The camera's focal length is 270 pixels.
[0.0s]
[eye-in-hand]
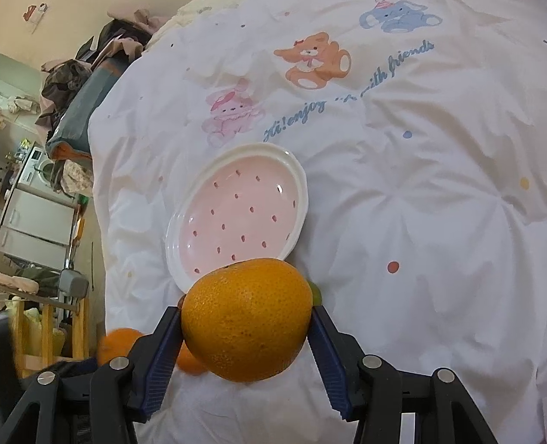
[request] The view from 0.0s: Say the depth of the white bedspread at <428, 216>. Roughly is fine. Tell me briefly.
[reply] I'd estimate 0.20 metres.
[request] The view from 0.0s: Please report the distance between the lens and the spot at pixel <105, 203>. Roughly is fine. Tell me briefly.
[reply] Somewhere near 0.49 metres.
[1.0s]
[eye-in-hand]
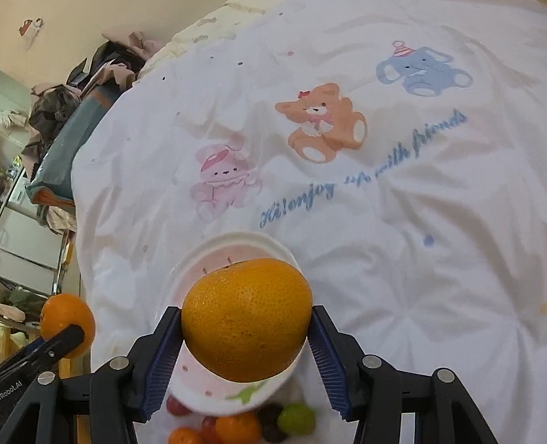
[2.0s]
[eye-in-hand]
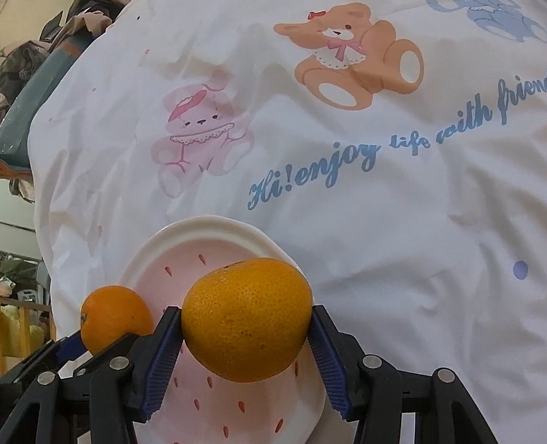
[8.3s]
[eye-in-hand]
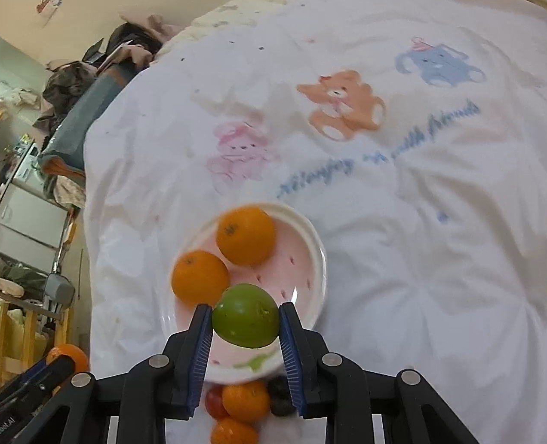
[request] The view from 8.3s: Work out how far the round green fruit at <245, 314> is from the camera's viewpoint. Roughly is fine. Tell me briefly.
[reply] 0.11 metres from the camera.
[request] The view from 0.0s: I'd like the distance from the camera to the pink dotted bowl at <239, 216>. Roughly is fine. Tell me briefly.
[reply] 0.32 metres from the camera.
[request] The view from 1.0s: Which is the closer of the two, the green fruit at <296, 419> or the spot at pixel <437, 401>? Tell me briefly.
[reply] Looks like the spot at pixel <437, 401>.
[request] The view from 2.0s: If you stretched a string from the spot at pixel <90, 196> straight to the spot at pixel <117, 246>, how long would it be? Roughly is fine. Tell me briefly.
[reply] It comes to 0.11 metres.
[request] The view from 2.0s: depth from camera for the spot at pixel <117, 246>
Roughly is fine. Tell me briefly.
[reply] It's 0.24 metres away.
